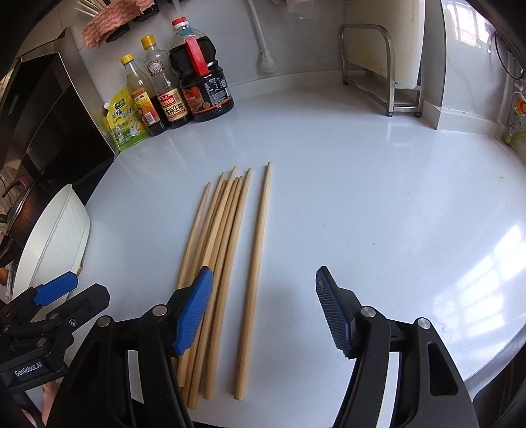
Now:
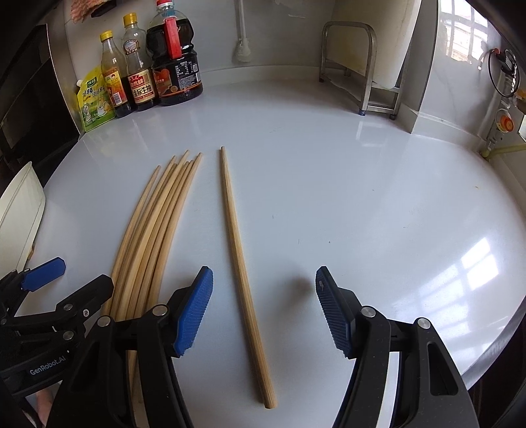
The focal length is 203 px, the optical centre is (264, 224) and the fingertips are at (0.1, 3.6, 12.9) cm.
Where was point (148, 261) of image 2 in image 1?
[214, 271]
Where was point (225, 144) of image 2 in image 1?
[269, 159]
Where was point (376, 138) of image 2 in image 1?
[404, 138]
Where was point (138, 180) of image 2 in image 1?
[189, 197]
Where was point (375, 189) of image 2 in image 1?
[408, 190]
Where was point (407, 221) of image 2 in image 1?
[439, 219]
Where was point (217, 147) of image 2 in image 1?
[263, 163]
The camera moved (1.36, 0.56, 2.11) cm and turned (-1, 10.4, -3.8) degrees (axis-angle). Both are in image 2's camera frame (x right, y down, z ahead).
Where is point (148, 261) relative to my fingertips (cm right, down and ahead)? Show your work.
Match in image 1: (214, 271)
Lens distortion: too large to triangulate
Depth by eye ≈ 13.5 cm
Right of the camera ≈ -8.8 cm
Down from the camera ≈ 2.8 cm
From the fingertips = (right, down, depth) - fingertips = (-8.8, 2.8, 13.5) - (0.1, 3.6, 12.9) = (-8.9, -0.8, 0.6) cm
Would the fingertips close on that exact spot? no
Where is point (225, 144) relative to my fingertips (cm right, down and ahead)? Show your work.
Match in image 1: (269, 159)
Lens distortion: too large to triangulate
Depth by eye ≈ 22.3 cm
Right of the camera ≈ -4.6 cm
Down from the camera ≈ -9.5 cm
From the fingertips = (right, down, depth) - fingertips = (-4.6, -9.5, 22.3) - (0.1, 3.6, 12.9) = (-4.7, -13.1, 9.4) cm
Would the fingertips close on that exact spot? no
